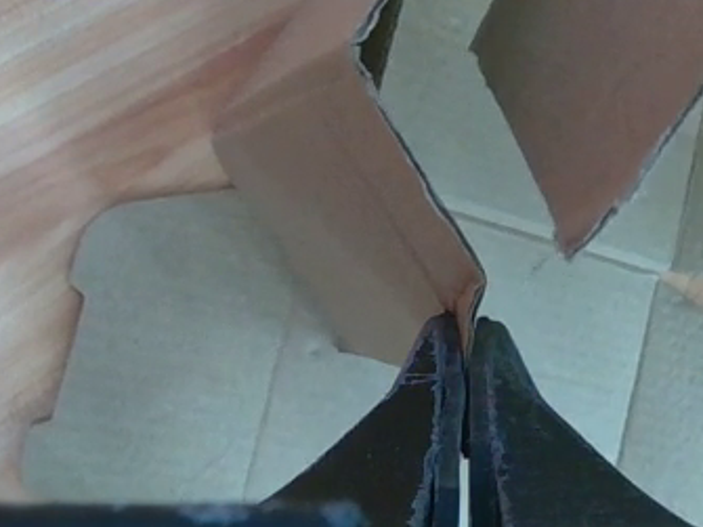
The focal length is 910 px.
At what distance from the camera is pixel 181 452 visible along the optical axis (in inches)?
8.10

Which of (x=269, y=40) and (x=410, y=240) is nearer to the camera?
(x=410, y=240)

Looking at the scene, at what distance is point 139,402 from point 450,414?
0.12m

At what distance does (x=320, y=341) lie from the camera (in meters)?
0.21

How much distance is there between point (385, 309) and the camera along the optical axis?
0.17 meters

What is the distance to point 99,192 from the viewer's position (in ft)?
0.65

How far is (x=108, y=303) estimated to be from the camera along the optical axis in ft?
0.65

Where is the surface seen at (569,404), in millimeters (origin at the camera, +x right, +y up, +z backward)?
(58, -37, -236)

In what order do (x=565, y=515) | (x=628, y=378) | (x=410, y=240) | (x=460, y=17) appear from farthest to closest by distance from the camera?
(x=628, y=378) → (x=460, y=17) → (x=410, y=240) → (x=565, y=515)

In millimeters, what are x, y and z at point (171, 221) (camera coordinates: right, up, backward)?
(-38, 9, -203)

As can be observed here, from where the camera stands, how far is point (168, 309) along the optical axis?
20.4 centimetres

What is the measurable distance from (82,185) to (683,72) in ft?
0.45

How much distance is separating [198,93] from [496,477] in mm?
141

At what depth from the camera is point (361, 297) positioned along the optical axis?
175mm

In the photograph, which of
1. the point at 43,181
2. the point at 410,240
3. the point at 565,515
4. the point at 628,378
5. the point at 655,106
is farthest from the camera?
the point at 628,378

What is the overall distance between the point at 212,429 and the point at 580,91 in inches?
4.91

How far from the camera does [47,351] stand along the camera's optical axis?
196mm

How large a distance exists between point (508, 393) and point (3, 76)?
0.13 meters

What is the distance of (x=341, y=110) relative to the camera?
0.14 metres

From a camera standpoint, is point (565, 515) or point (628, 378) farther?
point (628, 378)

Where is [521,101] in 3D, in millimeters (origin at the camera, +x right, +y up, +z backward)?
(25, 24, -130)

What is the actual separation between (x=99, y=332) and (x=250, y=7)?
0.08m

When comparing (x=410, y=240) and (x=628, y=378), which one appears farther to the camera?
(x=628, y=378)
